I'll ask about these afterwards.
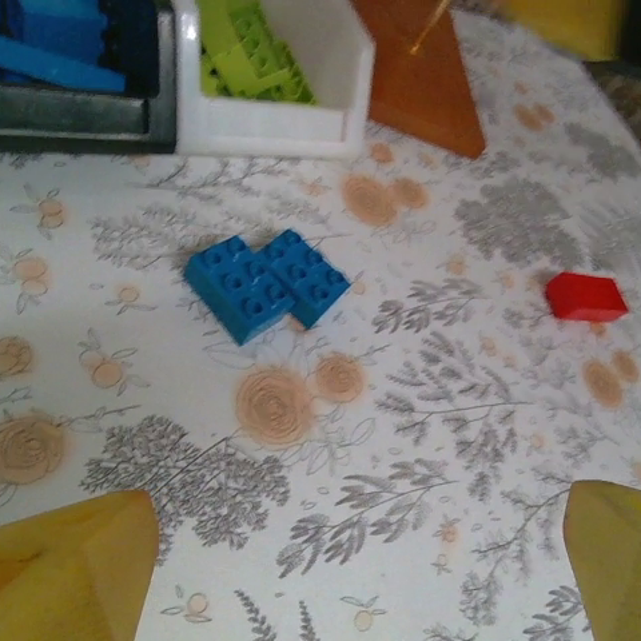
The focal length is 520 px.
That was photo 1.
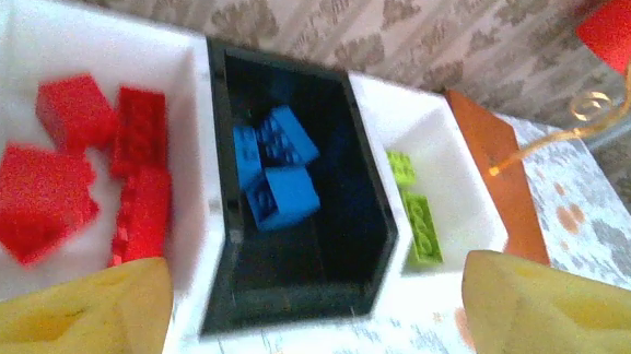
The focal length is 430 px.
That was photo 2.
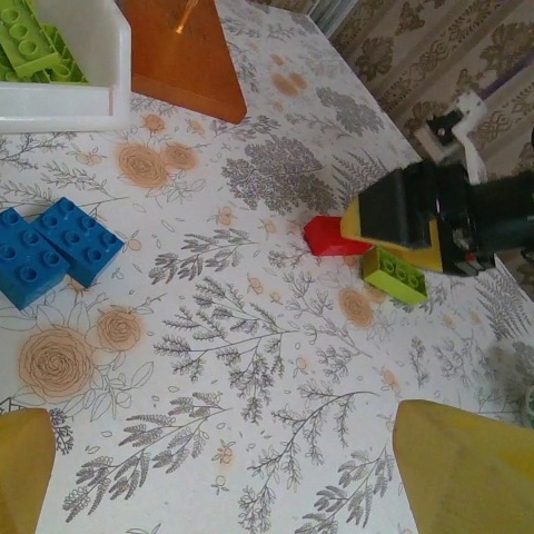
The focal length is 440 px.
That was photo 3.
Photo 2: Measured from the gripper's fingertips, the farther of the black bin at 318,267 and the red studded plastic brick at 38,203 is the black bin.
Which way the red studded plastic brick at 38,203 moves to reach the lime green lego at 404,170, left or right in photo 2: right.
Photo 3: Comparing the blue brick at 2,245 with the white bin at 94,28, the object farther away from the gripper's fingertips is the white bin.
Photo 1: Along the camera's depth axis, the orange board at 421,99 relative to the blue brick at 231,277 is farther.
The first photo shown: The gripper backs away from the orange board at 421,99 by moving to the left.
